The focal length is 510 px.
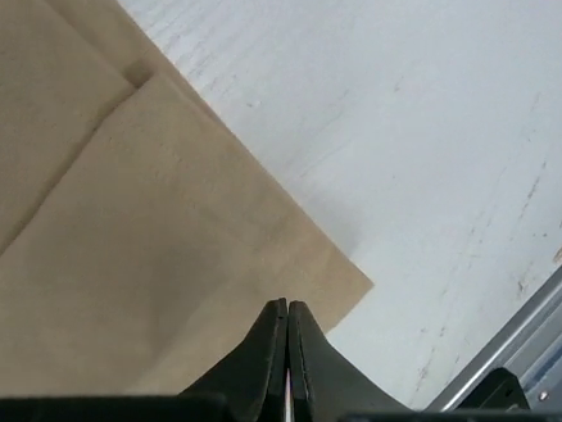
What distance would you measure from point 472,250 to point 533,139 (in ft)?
0.190

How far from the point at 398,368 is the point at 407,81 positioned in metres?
0.140

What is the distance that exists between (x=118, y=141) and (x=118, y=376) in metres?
0.078

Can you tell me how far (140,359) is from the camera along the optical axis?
0.540 ft

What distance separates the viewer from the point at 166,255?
0.156m

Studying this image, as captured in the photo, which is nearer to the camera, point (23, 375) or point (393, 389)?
point (23, 375)

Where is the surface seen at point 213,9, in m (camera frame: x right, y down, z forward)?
(-0.018, -0.053, 0.138)

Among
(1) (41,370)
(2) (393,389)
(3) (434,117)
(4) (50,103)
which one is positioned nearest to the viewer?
(4) (50,103)

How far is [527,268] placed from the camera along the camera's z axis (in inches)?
10.77

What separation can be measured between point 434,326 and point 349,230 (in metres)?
0.089

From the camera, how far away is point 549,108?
230 millimetres

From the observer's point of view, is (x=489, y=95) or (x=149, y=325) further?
(x=489, y=95)

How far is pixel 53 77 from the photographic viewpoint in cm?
12.4

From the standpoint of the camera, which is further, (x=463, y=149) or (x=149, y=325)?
(x=463, y=149)

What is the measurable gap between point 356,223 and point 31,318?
11.5cm

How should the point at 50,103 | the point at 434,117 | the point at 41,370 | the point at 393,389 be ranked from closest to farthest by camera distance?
the point at 50,103 < the point at 41,370 < the point at 434,117 < the point at 393,389

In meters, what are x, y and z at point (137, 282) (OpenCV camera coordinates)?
(-0.044, 0.022, 0.155)

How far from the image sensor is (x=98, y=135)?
134 mm

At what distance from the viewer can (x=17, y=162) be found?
0.126m

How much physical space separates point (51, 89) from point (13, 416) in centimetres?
10.9

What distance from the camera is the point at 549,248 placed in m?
0.277

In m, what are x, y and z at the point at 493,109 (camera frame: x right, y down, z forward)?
(0.088, -0.042, 0.210)

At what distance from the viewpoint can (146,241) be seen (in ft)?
0.497
